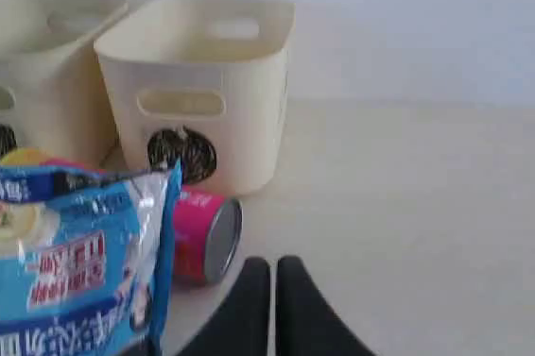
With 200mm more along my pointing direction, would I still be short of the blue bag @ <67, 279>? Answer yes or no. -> No.
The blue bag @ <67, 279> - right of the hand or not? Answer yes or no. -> No.
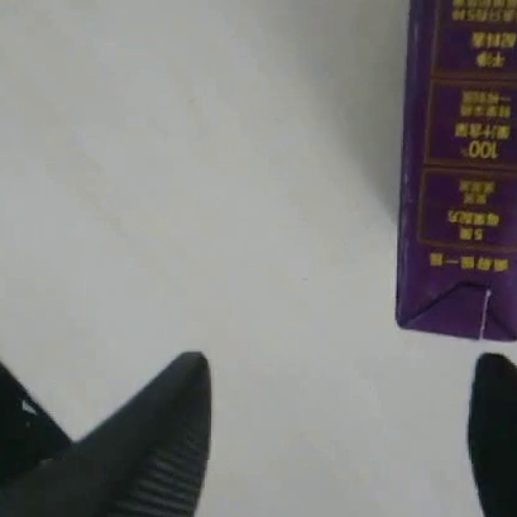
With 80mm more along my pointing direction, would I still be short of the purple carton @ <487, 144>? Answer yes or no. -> No.
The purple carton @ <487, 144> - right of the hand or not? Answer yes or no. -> Yes.
